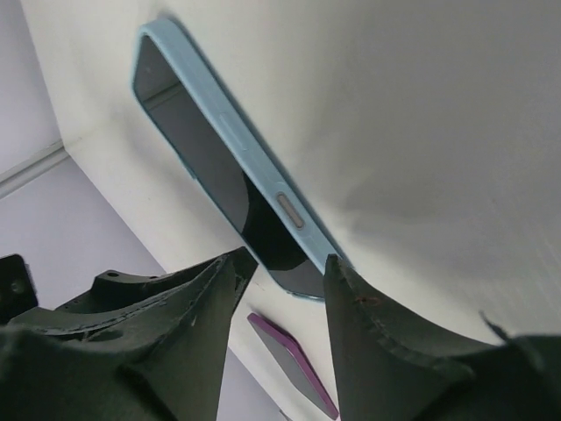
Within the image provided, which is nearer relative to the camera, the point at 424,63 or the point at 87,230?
the point at 424,63

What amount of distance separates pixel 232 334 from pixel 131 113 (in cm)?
43.7

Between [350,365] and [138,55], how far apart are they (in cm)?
15.9

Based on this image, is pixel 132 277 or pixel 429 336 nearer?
pixel 429 336

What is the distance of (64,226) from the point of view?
28.31 inches

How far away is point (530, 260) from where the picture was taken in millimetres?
98

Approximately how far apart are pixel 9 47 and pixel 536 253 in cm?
49.1

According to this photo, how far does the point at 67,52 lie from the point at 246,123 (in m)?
0.221

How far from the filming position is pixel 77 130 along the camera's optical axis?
480 millimetres

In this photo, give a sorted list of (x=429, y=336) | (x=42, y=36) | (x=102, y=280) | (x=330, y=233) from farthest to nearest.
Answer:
1. (x=42, y=36)
2. (x=102, y=280)
3. (x=330, y=233)
4. (x=429, y=336)

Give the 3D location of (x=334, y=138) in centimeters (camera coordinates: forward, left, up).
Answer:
(12.6, -1.8, 2.4)

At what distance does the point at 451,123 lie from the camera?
91 millimetres

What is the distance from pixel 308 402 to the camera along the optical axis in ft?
1.630

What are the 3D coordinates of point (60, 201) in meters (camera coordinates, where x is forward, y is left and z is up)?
(0.721, 0.419, 0.017)

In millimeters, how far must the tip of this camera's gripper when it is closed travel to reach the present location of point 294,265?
46

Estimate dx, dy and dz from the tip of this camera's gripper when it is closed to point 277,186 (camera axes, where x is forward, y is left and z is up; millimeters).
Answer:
(13, 2, 30)

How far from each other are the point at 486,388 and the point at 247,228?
176 millimetres

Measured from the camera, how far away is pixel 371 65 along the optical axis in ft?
0.319

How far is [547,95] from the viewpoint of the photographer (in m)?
0.072

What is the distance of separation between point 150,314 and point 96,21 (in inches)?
7.70

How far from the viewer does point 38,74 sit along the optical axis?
460 millimetres

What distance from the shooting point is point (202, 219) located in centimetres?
30.9

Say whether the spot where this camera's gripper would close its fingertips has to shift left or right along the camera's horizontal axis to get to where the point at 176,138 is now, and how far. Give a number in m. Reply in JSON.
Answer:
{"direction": "left", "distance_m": 0.055}

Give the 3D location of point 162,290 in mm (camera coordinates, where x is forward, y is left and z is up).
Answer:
(258, 80, -55)

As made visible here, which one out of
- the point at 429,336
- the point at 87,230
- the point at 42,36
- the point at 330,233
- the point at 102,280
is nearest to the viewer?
the point at 429,336

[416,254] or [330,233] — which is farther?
[330,233]

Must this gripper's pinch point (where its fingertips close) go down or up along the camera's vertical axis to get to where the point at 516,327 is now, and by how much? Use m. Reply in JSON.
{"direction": "down", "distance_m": 0.018}
